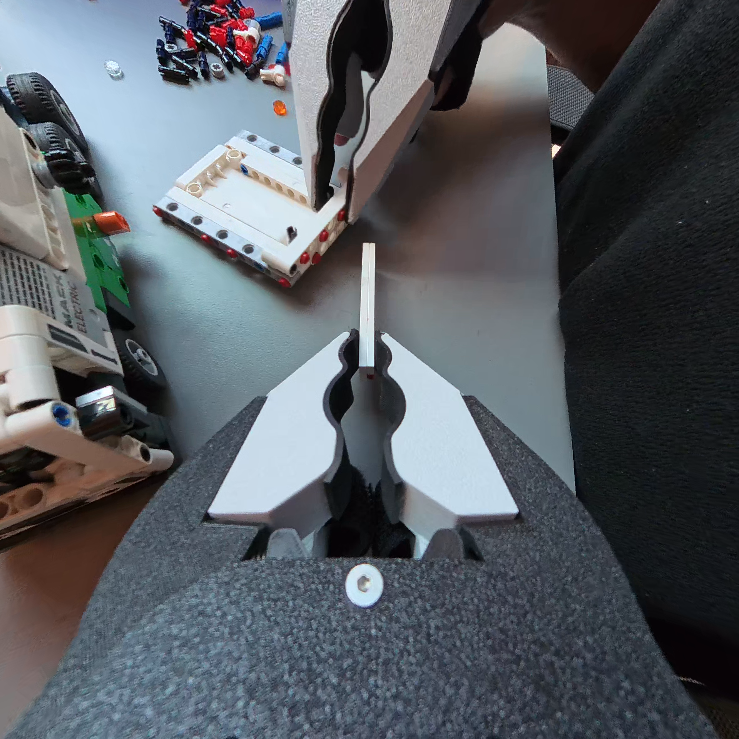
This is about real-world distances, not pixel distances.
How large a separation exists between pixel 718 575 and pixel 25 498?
23.2 centimetres

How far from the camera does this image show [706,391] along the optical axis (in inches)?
4.67

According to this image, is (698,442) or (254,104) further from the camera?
(254,104)

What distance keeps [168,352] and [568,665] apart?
167 millimetres

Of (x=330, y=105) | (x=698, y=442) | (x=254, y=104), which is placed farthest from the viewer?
(x=254, y=104)

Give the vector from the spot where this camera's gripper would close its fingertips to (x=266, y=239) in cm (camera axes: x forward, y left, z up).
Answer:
(0.4, 5.2, 5.1)

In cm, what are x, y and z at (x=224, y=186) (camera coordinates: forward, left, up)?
(17.2, 8.0, 10.1)

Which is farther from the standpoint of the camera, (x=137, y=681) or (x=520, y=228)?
(x=520, y=228)

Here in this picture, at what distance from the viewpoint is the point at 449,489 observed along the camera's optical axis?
69 millimetres

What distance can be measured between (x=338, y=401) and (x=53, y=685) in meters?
0.076

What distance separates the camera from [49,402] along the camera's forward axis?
6.9cm

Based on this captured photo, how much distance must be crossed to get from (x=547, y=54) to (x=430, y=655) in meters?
0.531

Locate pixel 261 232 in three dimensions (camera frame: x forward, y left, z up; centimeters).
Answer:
(15.9, 5.5, 7.0)

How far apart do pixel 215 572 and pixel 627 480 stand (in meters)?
0.170

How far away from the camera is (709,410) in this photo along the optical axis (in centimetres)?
11.7

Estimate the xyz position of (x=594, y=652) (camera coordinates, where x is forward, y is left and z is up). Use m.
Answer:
(0.043, -0.031, -0.039)

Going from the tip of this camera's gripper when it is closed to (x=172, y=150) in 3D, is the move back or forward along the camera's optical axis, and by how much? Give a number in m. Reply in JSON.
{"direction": "forward", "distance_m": 0.026}

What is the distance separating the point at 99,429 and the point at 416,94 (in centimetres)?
16.4

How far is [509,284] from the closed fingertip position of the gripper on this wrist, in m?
0.101

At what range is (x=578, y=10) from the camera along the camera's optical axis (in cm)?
19.2

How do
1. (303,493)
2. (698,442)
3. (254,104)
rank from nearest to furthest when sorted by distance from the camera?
(303,493) → (698,442) → (254,104)

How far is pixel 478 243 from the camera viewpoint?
196mm

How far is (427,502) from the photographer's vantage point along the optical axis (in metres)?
0.067

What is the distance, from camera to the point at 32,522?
0.323 ft

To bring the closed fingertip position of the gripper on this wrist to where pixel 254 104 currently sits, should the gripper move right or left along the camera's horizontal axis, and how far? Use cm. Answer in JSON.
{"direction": "left", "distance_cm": 7.4}

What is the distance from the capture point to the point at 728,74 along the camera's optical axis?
0.397 feet

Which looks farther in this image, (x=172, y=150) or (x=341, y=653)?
(x=172, y=150)
